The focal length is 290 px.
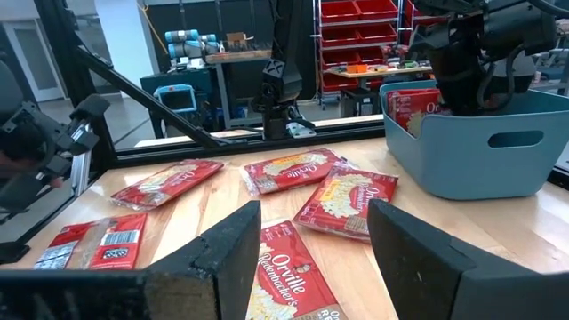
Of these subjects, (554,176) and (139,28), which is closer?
(554,176)

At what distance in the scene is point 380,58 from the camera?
337.0cm

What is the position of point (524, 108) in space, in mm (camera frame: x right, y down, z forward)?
(347, -76, 413)

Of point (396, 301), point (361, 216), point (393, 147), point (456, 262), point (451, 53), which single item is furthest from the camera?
point (393, 147)

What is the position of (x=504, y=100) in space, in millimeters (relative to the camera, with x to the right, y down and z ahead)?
(310, -85, 403)

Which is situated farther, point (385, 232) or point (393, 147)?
point (393, 147)

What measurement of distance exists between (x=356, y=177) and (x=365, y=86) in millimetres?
2740

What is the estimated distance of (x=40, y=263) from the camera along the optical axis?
308 millimetres

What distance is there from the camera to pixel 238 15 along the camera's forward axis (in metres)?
3.44

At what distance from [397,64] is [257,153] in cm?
283.5

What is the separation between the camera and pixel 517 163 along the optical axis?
33.4 centimetres

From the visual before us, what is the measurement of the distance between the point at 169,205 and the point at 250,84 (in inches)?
106.64

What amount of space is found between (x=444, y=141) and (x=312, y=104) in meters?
3.70

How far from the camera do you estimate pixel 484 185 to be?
0.35 metres

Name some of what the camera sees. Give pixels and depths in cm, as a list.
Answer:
- red packet (293, 284): 25.3 cm

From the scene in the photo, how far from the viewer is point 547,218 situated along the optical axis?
0.33 metres

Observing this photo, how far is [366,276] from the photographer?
27.2cm

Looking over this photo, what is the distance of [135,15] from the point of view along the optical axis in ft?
13.56
